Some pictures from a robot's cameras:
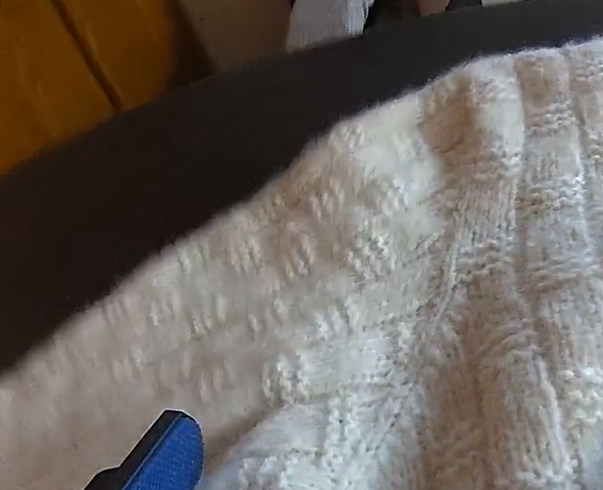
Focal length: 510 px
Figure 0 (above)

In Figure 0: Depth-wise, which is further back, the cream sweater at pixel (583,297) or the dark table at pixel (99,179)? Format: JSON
{"value": "dark table"}
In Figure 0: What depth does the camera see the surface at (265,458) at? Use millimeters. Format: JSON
{"value_mm": 118}
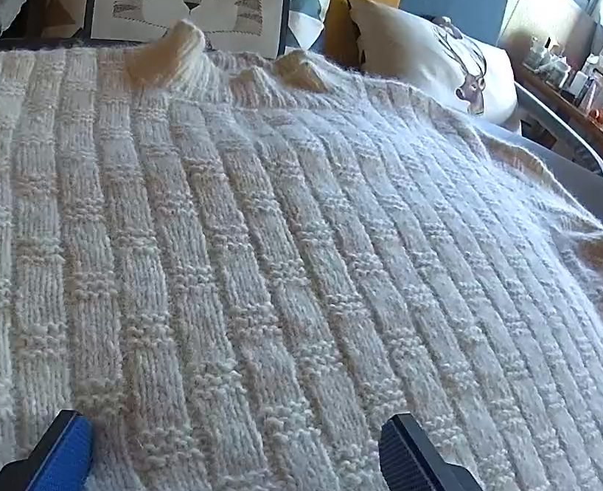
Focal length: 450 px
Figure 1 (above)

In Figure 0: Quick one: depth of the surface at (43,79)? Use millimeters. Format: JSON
{"value_mm": 719}
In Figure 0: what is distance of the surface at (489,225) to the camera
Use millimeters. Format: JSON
{"value_mm": 134}
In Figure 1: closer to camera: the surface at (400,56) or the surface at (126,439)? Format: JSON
{"value": "surface at (126,439)"}
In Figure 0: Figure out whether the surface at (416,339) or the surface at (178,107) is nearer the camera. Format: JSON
{"value": "surface at (416,339)"}
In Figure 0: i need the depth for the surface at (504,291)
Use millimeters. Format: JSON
{"value_mm": 120}
